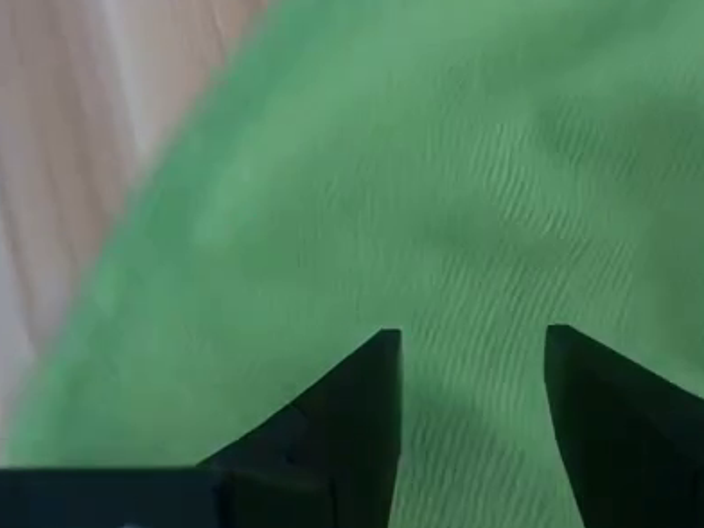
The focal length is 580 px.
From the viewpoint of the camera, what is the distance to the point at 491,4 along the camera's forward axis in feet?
0.467

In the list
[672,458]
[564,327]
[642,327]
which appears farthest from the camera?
[642,327]

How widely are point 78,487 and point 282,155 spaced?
11.2cm

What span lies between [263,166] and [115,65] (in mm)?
44

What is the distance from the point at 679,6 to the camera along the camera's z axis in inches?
5.44

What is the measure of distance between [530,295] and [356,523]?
0.266 feet

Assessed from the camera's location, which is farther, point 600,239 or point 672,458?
point 600,239

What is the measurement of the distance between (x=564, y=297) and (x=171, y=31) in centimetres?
11.5

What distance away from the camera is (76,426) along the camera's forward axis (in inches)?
5.33

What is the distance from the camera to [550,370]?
0.319ft

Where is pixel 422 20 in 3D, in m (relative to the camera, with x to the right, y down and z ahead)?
(0.018, -0.061, 0.143)

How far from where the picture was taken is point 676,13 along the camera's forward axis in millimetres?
138

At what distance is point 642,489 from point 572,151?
90mm

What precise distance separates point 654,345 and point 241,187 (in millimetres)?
104

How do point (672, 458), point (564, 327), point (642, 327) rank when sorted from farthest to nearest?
point (642, 327), point (564, 327), point (672, 458)

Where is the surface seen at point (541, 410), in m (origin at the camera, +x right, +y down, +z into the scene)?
(0.043, 0.033, 0.128)

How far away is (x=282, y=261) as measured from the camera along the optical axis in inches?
5.53

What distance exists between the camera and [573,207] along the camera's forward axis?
13.4 centimetres

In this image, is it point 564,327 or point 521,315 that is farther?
point 521,315

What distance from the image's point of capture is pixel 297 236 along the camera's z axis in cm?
14.0

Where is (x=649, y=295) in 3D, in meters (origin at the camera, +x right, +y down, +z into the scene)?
(0.071, 0.008, 0.131)

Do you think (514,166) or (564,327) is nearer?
(564,327)

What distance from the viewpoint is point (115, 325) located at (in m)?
0.138
